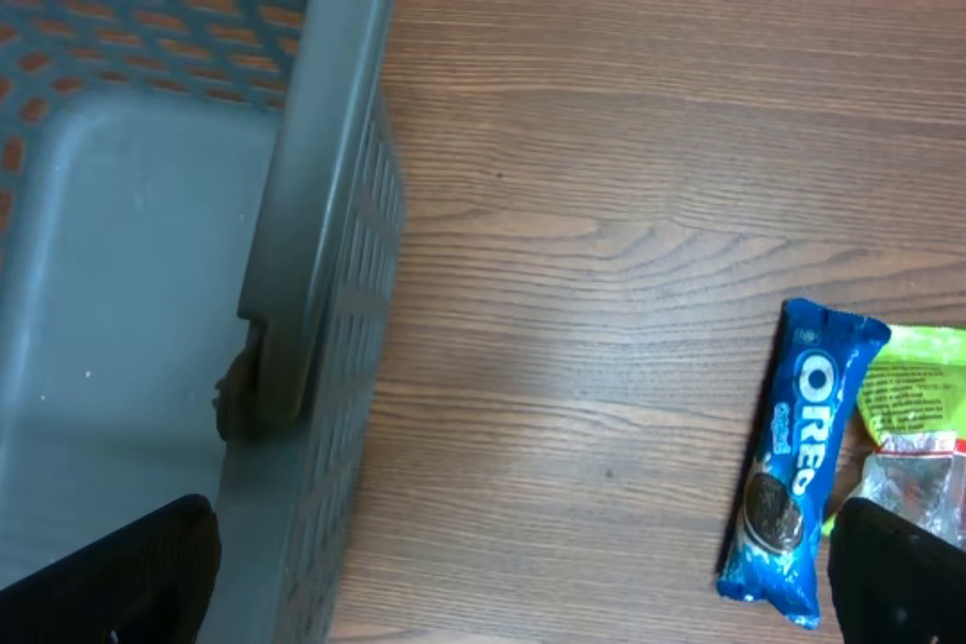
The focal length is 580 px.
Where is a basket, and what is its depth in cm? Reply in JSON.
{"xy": [174, 181], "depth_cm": 36.9}
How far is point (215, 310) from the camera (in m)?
0.366
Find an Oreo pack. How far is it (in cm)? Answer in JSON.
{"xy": [832, 340], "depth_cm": 35.9}
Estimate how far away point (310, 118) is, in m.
0.115
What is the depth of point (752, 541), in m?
0.365
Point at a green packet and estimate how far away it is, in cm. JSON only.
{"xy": [961, 385], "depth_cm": 36.0}
